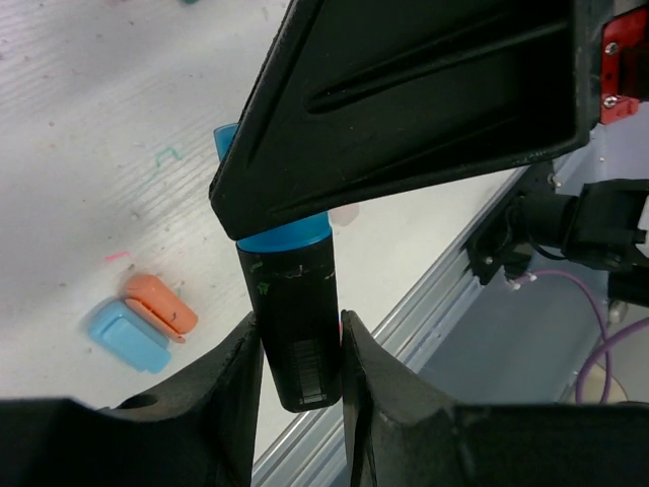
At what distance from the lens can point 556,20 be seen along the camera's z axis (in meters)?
0.067

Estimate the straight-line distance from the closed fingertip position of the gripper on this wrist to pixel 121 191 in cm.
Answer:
13.2

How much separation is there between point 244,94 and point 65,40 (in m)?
0.093

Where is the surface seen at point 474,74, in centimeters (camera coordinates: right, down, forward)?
(2.7, -3.3, 7.5)

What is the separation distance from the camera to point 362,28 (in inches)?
2.78

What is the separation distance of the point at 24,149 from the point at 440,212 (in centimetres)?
33.6

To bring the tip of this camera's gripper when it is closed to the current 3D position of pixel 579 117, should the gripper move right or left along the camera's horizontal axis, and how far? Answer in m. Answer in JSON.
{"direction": "right", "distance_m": 0.055}

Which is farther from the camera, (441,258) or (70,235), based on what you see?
(441,258)

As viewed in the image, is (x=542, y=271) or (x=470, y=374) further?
(x=542, y=271)

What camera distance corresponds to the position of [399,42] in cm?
7.2

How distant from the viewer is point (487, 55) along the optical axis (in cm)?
7.3

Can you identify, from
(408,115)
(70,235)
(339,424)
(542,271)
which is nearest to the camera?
(408,115)

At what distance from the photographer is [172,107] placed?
0.713 ft

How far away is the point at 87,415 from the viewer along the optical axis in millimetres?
37

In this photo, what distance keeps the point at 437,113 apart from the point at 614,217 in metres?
0.412

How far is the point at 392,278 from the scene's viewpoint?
374mm

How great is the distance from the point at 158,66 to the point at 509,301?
0.502 meters

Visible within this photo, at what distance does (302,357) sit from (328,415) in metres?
0.255

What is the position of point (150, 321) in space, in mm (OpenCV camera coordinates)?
(-99, 41, 216)

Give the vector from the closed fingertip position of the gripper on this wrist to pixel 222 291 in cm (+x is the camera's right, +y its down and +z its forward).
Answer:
(-6.3, 0.5, 11.3)

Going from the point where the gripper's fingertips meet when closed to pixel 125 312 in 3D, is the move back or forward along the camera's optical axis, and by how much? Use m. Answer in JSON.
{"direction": "forward", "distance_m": 0.062}

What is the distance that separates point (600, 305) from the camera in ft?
2.712

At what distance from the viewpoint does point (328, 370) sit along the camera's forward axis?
12.6cm

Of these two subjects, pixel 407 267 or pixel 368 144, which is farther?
pixel 407 267

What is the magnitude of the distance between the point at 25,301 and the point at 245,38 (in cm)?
18.7

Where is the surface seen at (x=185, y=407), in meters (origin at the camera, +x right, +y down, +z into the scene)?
(-0.024, 0.027, 0.065)

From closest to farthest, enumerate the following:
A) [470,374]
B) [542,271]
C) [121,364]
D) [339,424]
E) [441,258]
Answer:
[121,364]
[339,424]
[441,258]
[470,374]
[542,271]
